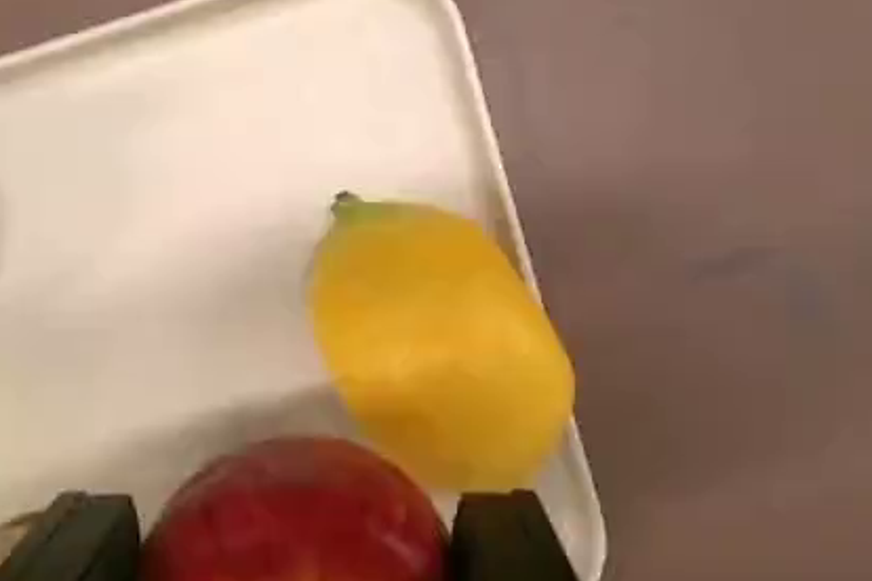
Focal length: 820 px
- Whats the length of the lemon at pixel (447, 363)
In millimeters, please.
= 94
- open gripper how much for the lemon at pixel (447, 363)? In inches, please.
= 2
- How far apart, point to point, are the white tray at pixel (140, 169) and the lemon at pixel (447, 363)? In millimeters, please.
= 121
